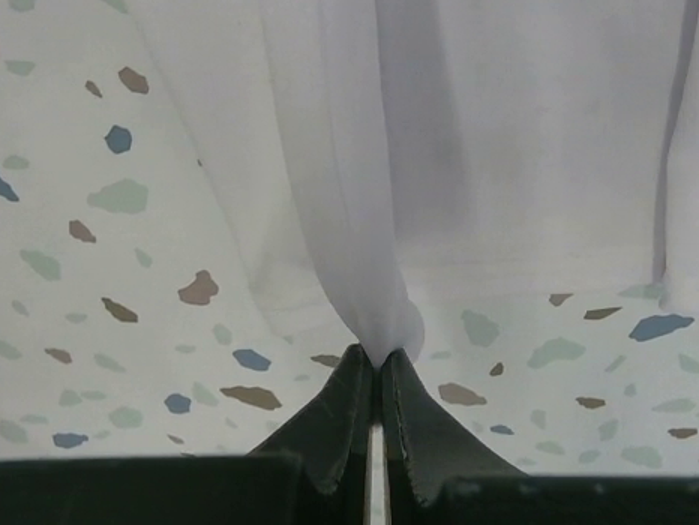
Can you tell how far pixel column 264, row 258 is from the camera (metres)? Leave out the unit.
0.198
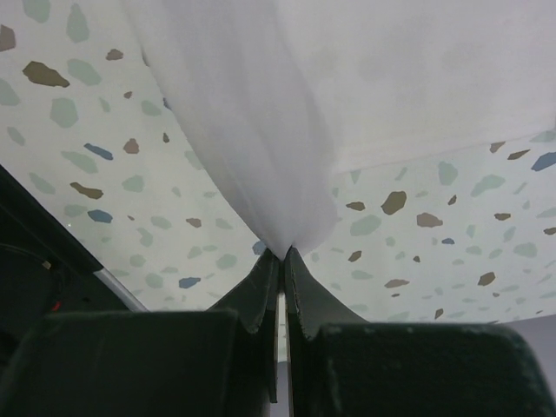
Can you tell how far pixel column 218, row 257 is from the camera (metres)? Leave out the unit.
0.267
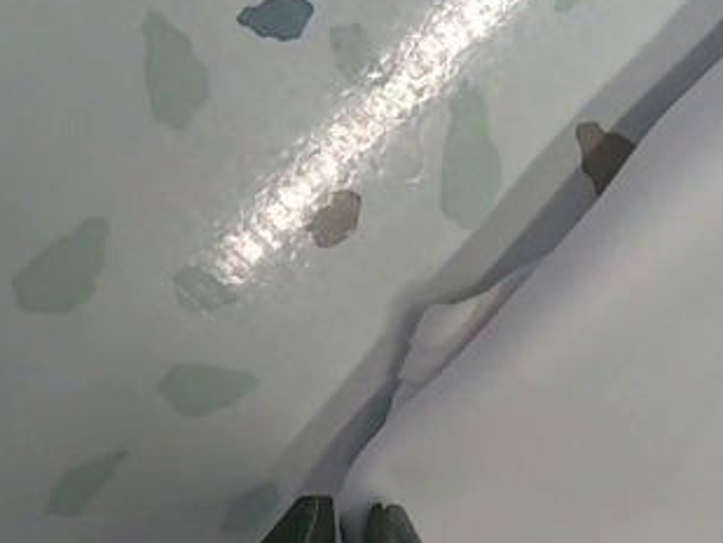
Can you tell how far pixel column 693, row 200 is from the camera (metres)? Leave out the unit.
0.159
